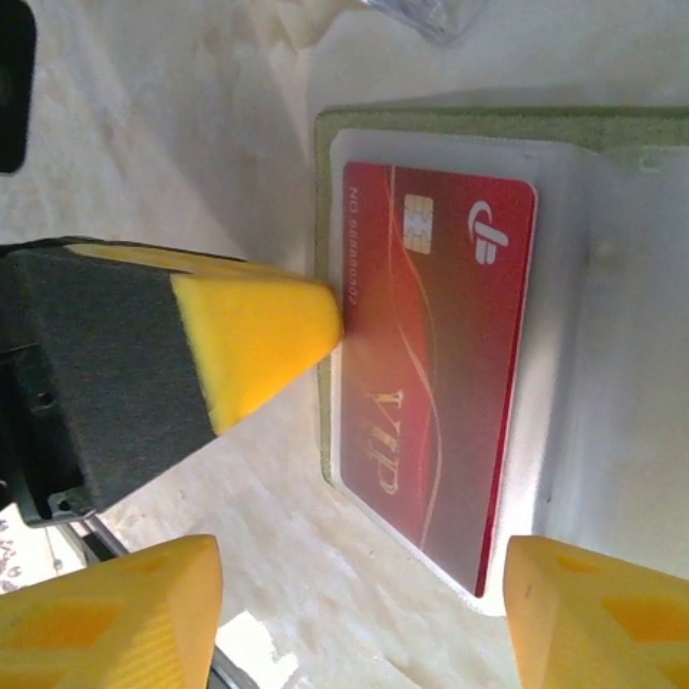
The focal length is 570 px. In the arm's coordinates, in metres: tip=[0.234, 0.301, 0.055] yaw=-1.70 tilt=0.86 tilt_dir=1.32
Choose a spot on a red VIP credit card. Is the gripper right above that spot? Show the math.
Red VIP credit card: pixel (439, 361)
Where the gripper would land: (480, 491)
Gap right in the image ≈ -0.012 m
Gap up in the image ≈ 0.025 m
Image right, in the arm's axes = (cos(yaw), sin(yaw)) = (cos(-1.70), sin(-1.70)) = (-0.129, -0.992)
Image up, in the arm's axes = (-sin(yaw), cos(yaw)) = (0.992, -0.129)
Move = gap right × image right + gap up × image up = -0.012 × (-0.129, -0.992) + 0.025 × (0.992, -0.129) = (0.026, 0.009) m
Goal = tip + move = (0.234, 0.301) + (0.026, 0.009) = (0.260, 0.310) m
Distance to move = √(0.026² + 0.009²) = 0.028 m
Lined up (within 0.02 m)? 0.028 ≥ 0.02, so no
